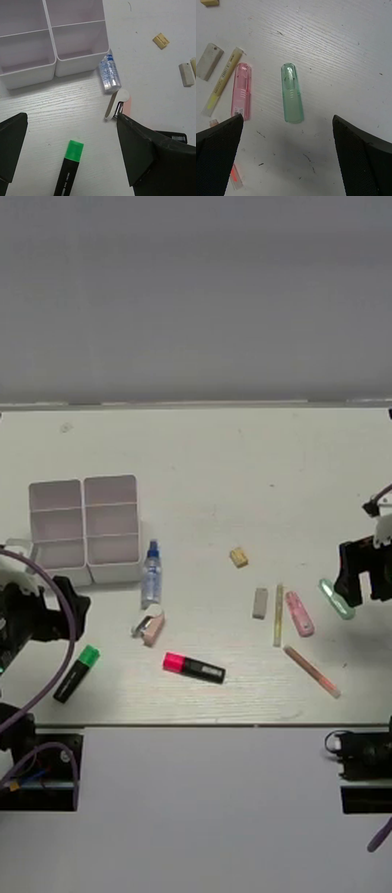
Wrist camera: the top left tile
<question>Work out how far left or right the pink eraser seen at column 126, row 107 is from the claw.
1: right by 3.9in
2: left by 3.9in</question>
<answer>1</answer>
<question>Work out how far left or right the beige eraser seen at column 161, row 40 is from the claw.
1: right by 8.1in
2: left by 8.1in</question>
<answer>1</answer>
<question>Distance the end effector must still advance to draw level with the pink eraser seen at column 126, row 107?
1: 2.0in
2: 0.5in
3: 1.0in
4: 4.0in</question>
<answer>4</answer>
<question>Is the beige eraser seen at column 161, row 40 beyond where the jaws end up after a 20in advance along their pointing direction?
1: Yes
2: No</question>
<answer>2</answer>
